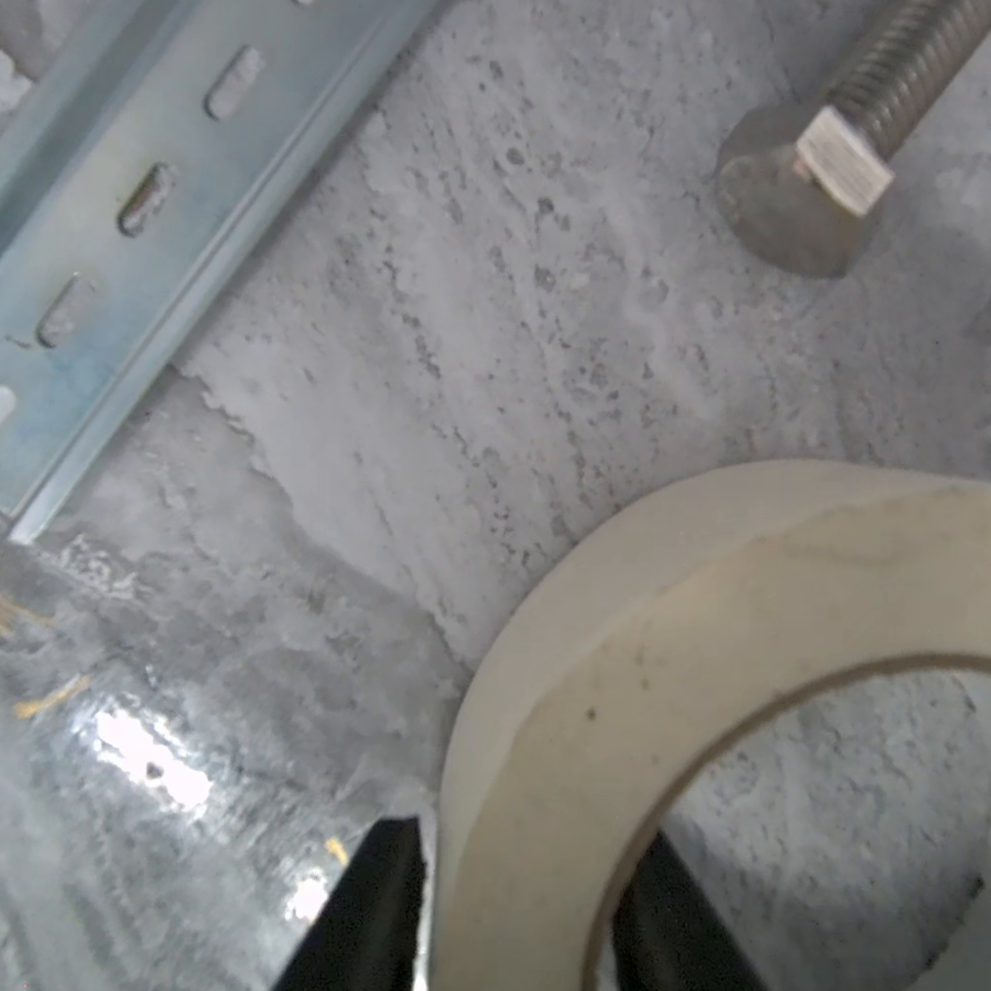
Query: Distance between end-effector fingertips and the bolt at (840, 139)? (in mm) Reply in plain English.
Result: The bolt at (840, 139) is located 101 millimeters from the end effector's fingertips.
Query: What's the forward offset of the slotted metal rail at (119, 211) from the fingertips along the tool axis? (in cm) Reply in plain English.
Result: The gripper's remaining advance to be level with the slotted metal rail at (119, 211) is 4.3 centimeters.
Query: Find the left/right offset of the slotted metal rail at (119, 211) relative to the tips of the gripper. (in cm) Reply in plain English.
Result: To be in line with the slotted metal rail at (119, 211), the fingertips should slide 5.9 centimeters to the left.
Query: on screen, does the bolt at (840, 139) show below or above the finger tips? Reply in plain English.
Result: In the photo, the bolt at (840, 139) is above the finger tips.
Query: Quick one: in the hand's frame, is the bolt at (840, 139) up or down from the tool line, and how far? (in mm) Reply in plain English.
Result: For the arm to point straight at the bolt at (840, 139), its up/down shift in the gripper's frame is 88 millimeters up.
